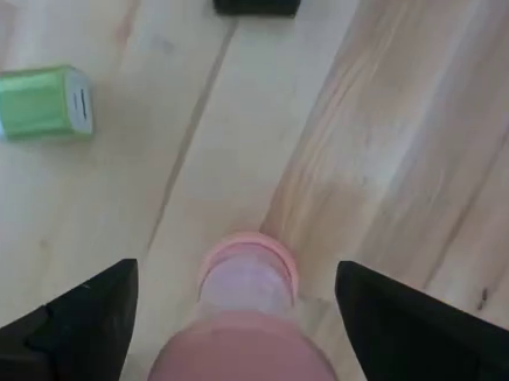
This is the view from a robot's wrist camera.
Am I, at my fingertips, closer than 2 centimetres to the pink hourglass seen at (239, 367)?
nope

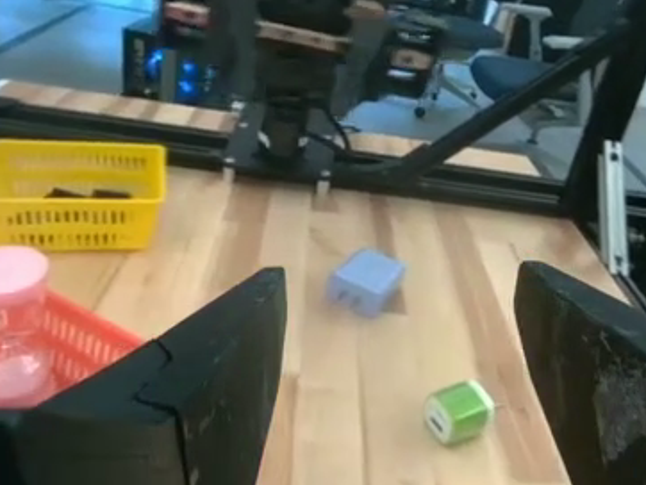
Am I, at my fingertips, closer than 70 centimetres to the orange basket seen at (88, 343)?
yep

